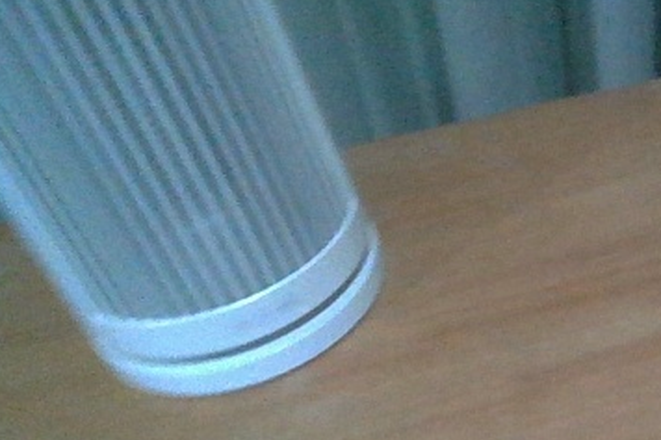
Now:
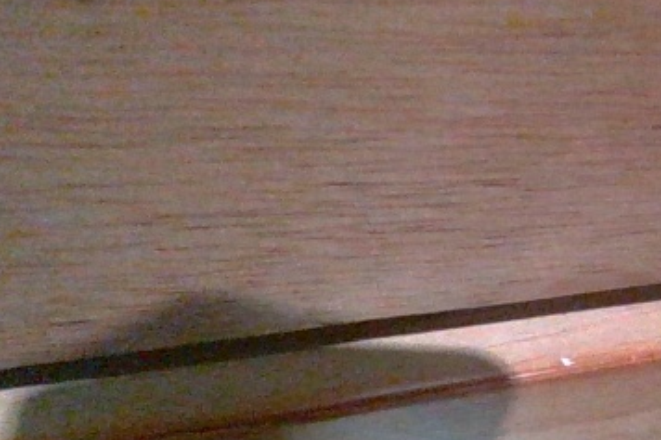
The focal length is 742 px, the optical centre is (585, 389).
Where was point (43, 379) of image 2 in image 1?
out of view
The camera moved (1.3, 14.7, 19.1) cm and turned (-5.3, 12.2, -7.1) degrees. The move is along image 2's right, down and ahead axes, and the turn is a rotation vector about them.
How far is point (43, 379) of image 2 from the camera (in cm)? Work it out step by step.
Match in image 1: out of view, so can't triangulate
Estimated depth ≈ 6.8 cm
